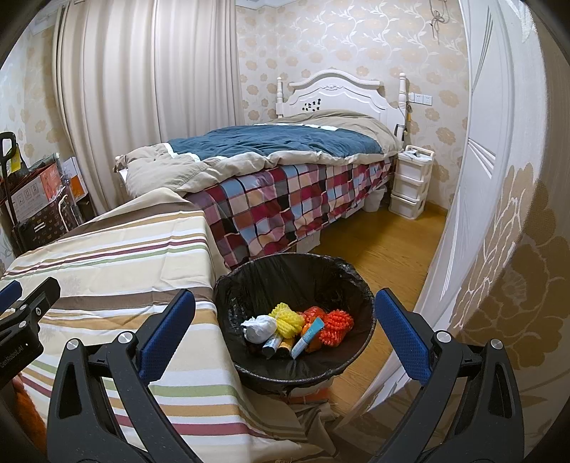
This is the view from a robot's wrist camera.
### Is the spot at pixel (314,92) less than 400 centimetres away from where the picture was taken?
yes

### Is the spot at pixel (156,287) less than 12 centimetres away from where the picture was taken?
no

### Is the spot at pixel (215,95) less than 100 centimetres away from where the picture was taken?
no

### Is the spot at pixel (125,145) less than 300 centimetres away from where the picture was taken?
yes

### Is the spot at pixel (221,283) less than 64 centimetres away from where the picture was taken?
yes

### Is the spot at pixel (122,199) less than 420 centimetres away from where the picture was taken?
yes

